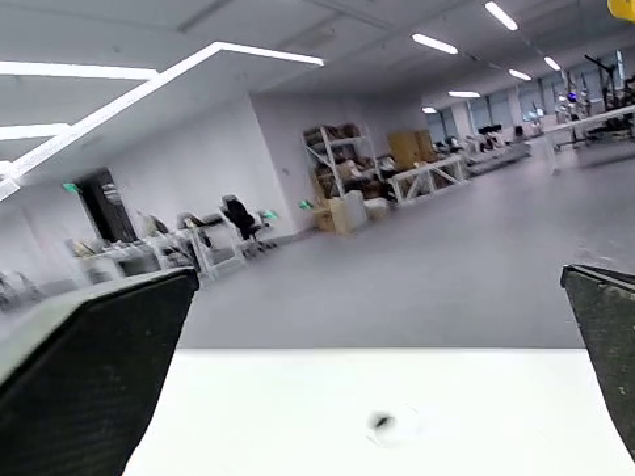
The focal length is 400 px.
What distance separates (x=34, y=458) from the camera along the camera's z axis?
0.058 metres

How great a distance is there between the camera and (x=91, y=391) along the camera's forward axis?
6.8cm

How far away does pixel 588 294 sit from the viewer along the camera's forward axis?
78 mm

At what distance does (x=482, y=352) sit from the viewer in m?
0.469

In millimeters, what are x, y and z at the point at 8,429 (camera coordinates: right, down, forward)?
(-39, 25, 55)

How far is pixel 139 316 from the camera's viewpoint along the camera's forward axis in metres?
0.080

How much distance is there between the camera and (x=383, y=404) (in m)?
0.444

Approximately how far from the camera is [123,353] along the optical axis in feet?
0.248

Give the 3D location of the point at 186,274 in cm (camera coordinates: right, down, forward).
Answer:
(-3.0, 0.9, 9.5)

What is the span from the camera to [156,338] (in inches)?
3.31

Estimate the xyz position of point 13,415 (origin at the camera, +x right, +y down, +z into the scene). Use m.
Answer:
(-0.039, 0.023, 0.056)

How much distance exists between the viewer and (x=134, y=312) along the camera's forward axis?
3.11 inches

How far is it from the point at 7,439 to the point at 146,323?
2.9 cm
